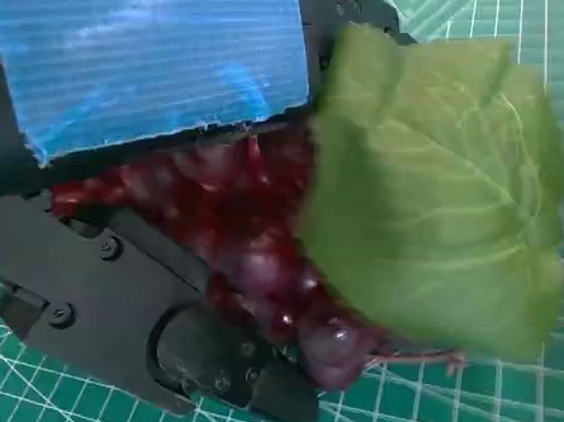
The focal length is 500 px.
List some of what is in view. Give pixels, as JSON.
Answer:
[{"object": "grapes", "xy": [242, 236]}]

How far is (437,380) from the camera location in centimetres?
12.9

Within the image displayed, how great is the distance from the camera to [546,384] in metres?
0.122

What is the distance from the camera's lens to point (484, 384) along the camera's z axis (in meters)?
0.125

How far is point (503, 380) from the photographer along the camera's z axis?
125mm
